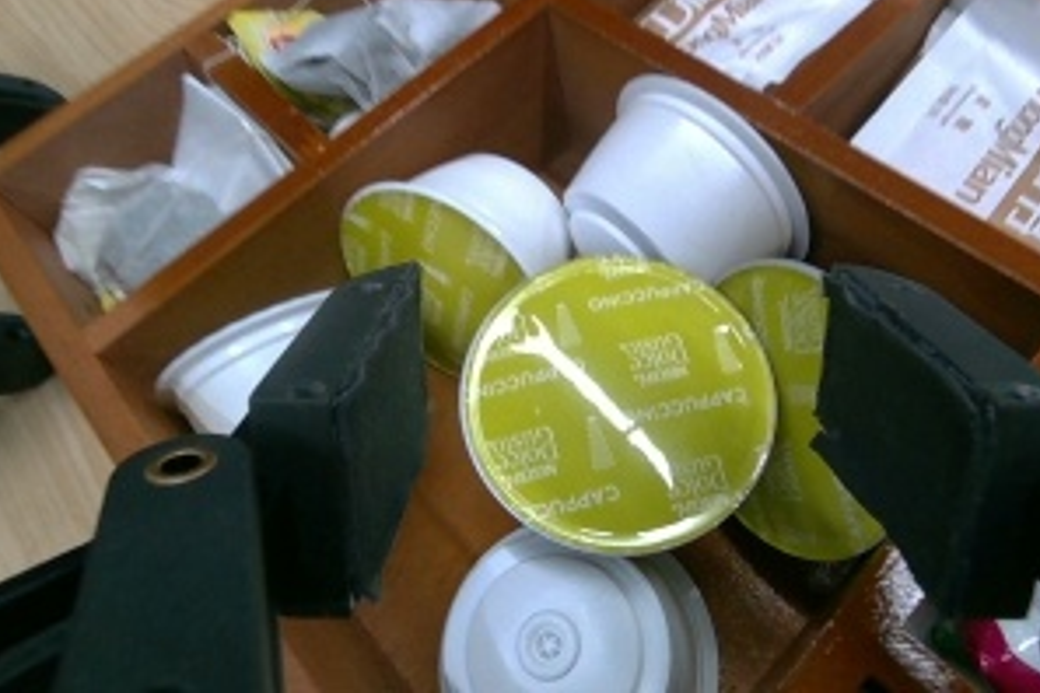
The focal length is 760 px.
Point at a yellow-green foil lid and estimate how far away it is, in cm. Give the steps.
Pixel: (618, 386)
Edge pixels: (463, 407), (775, 407)
Size in pixels = 775 - 463 = 312 px
Actual size: about 5.1 cm
Distance from the camera = focal length * actual size / size in pixels = 760 * 5.1 / 312 = 12.4 cm
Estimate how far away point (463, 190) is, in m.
0.149
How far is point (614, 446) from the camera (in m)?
0.122
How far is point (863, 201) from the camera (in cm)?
13.5
